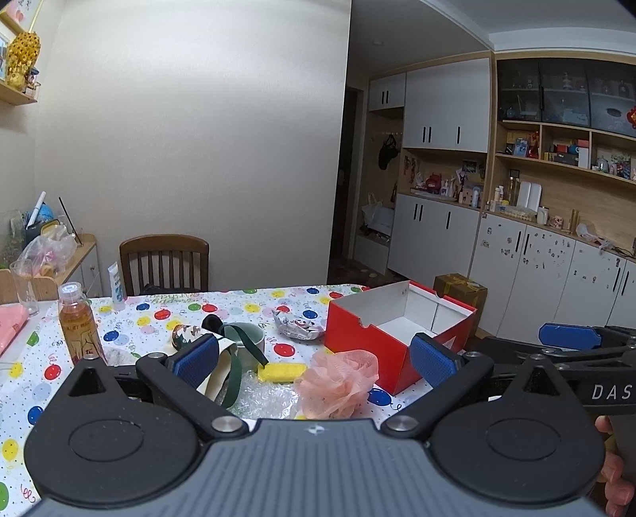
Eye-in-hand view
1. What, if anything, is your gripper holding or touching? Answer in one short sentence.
The gripper isn't holding anything.
2. The spot at column 381, row 296 and the red box at column 392, row 338: distance in inches?
Around 9.4 in.
3. in the picture how much farther away the spot at column 137, row 228 is than the spot at column 82, row 324
Use inches.
Around 33.7 in.
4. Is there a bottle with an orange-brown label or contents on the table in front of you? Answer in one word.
Yes
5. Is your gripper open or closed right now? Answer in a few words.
It's open.
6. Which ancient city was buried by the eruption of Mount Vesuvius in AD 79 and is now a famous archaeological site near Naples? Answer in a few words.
Pompeii
